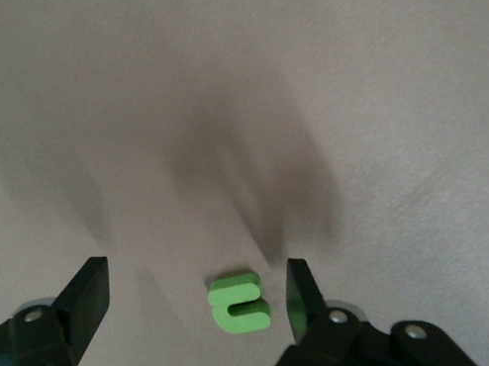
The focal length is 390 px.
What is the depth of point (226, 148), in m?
0.161
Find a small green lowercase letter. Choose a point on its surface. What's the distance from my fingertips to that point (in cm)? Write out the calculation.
Where the fingertips would meet: pixel (196, 286), depth ≈ 16.4 cm
Small green lowercase letter: pixel (240, 302), depth ≈ 17.5 cm
Forward = object depth - fingertip depth = 17.5 - 16.4 = 1.1 cm
Right of the fingertips ≈ 1.9 cm
Down from the fingertips ≈ 1.1 cm
Distance = sqrt(forward^2 + right^2 + down^2) = sqrt(1.1^2 + 1.9^2 + 1.1^2) = 2.5 cm
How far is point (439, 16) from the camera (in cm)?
13.7
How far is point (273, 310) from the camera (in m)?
0.172
